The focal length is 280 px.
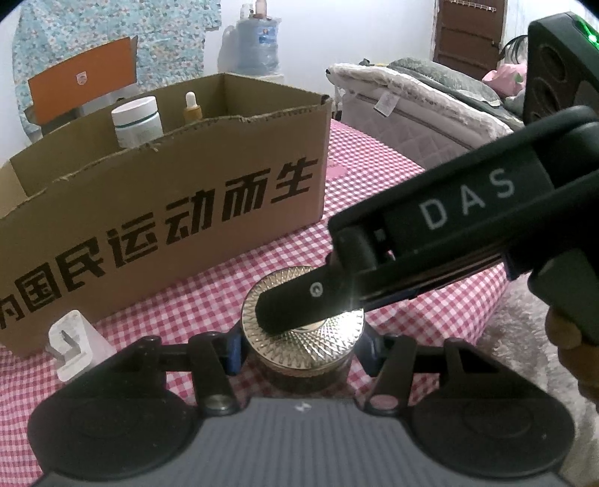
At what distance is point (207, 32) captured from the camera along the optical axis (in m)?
1.269

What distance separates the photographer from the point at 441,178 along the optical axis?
0.048 meters

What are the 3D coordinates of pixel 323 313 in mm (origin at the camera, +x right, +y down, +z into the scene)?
(7, 20, 94)

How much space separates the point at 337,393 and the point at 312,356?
0.053 metres

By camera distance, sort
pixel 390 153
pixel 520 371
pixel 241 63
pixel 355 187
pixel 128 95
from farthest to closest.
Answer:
pixel 241 63
pixel 128 95
pixel 390 153
pixel 355 187
pixel 520 371

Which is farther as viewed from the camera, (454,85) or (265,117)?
(454,85)

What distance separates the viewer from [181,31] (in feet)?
3.839

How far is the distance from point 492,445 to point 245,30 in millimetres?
1917

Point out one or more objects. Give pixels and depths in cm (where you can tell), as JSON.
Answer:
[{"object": "open cardboard box", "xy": [161, 210], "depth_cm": 15.6}, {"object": "white jar", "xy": [137, 122], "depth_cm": 22.8}, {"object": "white plug adapter", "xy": [77, 345], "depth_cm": 10.9}, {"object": "faceted gold lid", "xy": [303, 330]}, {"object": "dropper bottle", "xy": [192, 109], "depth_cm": 27.4}]

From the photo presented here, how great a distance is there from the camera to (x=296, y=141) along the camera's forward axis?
0.597 ft

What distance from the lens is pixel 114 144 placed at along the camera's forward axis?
27.0 centimetres

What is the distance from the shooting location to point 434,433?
0.149 feet

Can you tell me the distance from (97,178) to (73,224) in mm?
32

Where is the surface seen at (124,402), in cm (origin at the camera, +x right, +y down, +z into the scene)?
(-4.5, 3.7, 5.2)

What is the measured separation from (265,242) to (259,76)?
1688mm

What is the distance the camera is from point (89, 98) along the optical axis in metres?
0.710

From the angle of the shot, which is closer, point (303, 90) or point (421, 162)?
point (303, 90)

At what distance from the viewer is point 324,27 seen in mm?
1588
